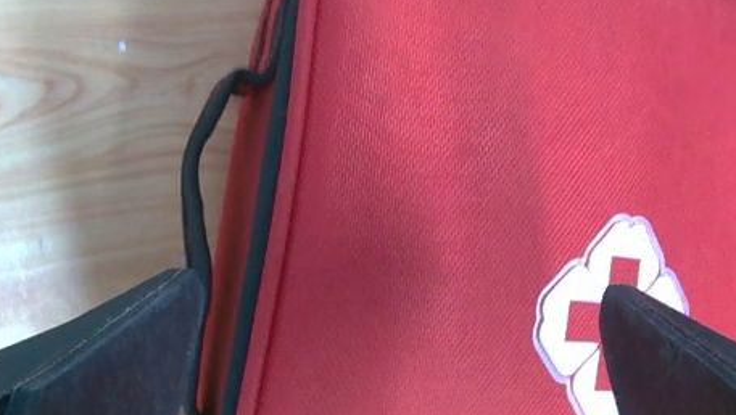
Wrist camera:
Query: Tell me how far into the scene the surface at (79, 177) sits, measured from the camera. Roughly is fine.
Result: 258 mm
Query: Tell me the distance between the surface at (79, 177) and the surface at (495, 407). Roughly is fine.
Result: 168 mm
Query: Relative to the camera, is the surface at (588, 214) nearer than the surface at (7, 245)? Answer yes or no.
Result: yes
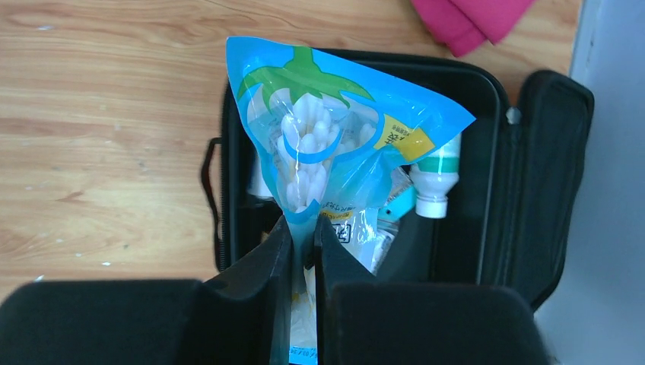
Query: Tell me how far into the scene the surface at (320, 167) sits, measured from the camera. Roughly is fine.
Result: 118 mm
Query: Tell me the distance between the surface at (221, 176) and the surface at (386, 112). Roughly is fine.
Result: 151 mm
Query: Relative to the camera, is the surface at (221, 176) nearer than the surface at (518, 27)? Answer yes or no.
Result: yes
